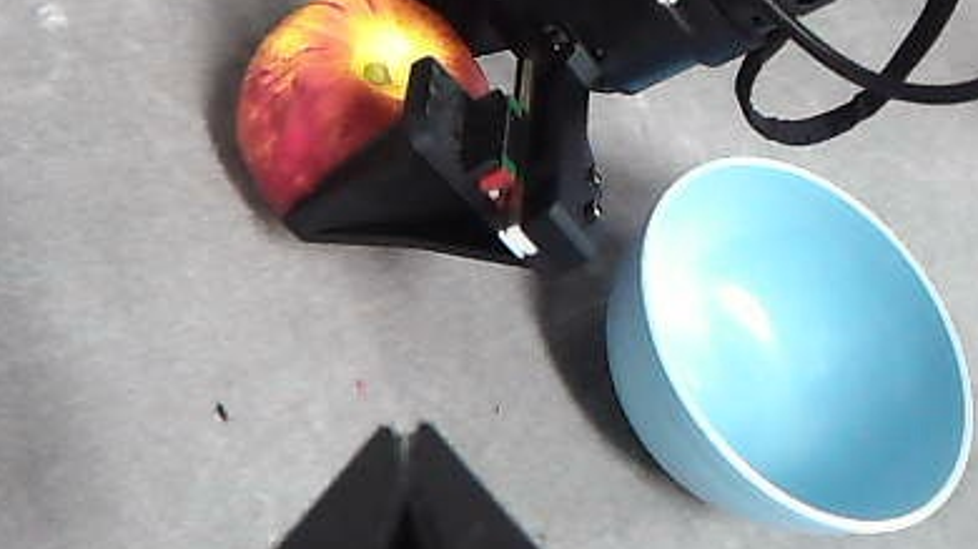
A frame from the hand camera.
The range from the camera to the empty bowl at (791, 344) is 404 millimeters.
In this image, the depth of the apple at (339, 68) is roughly 317 millimeters.
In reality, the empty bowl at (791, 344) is 116 millimeters wide.
